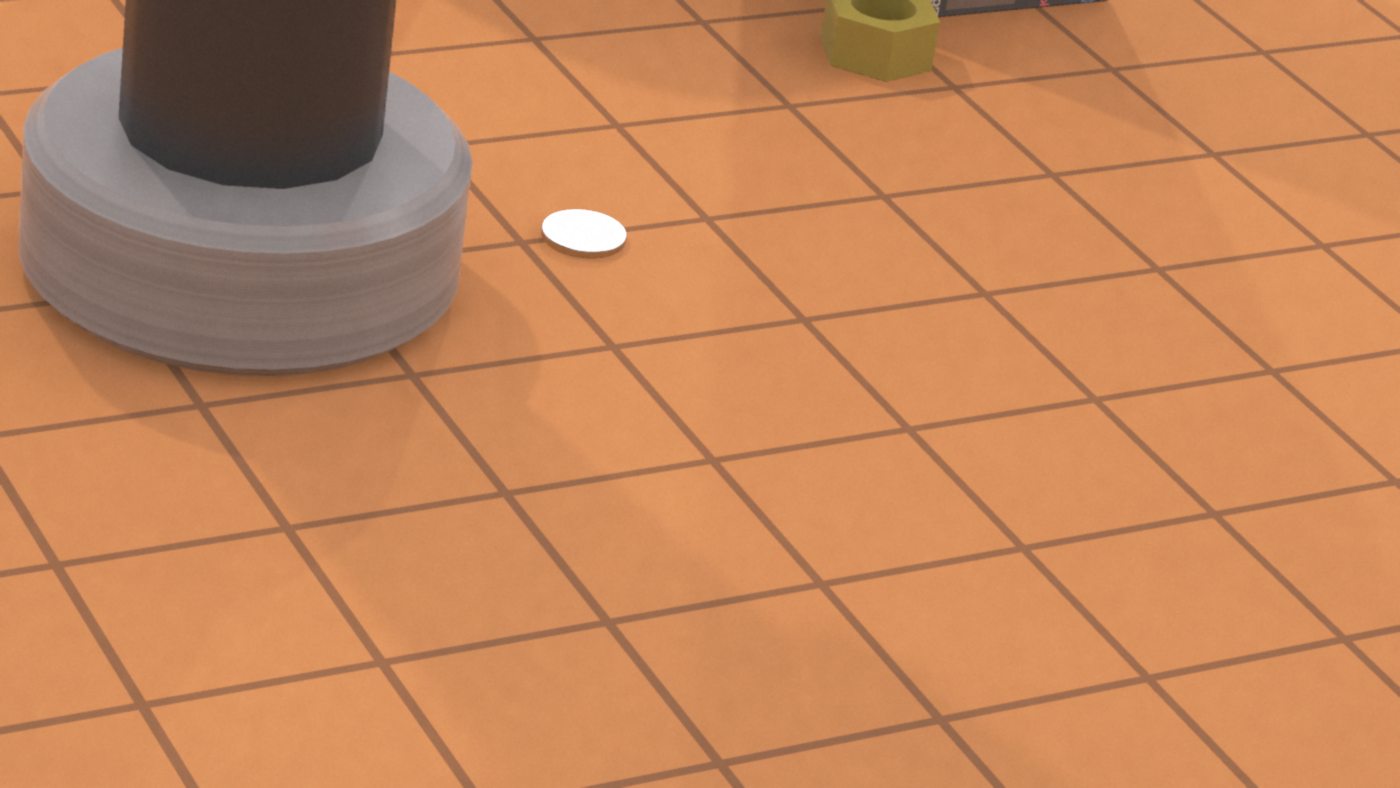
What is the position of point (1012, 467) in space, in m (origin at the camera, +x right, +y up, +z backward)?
(0.064, -0.015, -0.799)

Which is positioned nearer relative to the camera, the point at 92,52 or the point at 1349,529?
the point at 1349,529

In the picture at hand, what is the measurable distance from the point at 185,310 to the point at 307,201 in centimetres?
3.3

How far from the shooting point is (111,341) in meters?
0.79

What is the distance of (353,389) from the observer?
0.79 m

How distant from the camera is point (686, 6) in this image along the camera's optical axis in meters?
0.97

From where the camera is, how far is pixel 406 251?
78.9cm

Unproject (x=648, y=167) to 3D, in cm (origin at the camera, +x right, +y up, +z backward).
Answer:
(-1.2, 5.2, -89.3)

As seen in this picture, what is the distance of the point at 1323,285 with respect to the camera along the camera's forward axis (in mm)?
887

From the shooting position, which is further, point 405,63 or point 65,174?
point 405,63

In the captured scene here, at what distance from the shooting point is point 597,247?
85.2 centimetres

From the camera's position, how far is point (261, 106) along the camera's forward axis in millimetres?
777

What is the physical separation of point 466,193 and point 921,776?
17.8cm

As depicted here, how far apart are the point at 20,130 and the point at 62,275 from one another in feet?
0.29

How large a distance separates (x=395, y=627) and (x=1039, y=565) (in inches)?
5.24

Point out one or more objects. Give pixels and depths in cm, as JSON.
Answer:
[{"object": "coin", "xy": [583, 234], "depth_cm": 85.7}]

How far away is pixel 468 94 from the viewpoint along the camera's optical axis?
0.91 metres
